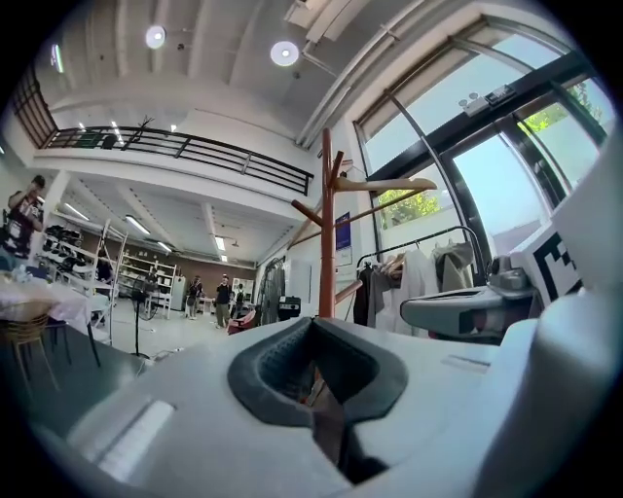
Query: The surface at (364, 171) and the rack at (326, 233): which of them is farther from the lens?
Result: surface at (364, 171)
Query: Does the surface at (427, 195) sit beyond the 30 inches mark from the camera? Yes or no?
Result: yes
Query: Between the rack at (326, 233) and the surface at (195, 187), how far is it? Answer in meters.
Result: 2.290
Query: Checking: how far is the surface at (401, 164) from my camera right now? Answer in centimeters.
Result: 142.6
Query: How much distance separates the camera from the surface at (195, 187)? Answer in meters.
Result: 1.657
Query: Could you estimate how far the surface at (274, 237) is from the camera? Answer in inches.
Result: 151.9
